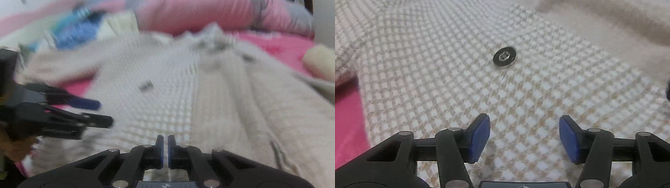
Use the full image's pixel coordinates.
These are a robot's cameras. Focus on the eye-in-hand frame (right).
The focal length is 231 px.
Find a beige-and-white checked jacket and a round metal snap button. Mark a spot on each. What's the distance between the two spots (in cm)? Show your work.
Beige-and-white checked jacket: at (451, 61), depth ≈ 26.6 cm
Round metal snap button: at (504, 57), depth ≈ 25.1 cm
Difference across the image ≈ 6.6 cm
Depth difference = 26.6 − 25.1 = 1.5 cm
Total distance = √(difference across the image² + depth difference²) = √(6.6² + 1.5²) = 6.8 cm
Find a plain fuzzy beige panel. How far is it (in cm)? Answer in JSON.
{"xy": [609, 25], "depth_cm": 28.0}
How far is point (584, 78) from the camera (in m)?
0.22
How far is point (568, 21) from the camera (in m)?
0.30
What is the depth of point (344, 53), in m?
0.23
